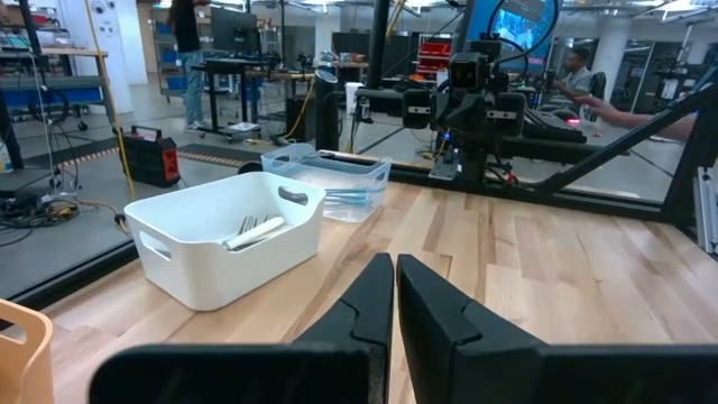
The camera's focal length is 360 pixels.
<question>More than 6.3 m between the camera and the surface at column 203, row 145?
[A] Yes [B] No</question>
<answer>B</answer>
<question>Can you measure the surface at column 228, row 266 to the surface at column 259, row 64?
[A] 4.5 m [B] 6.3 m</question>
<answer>A</answer>
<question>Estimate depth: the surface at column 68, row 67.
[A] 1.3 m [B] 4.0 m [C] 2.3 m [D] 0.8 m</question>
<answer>B</answer>
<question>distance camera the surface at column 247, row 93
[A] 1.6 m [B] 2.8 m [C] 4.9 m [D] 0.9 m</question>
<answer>C</answer>
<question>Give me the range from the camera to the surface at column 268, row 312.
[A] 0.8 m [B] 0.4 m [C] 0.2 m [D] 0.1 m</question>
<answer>B</answer>
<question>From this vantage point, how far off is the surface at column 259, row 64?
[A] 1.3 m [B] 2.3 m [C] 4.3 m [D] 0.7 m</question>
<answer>C</answer>
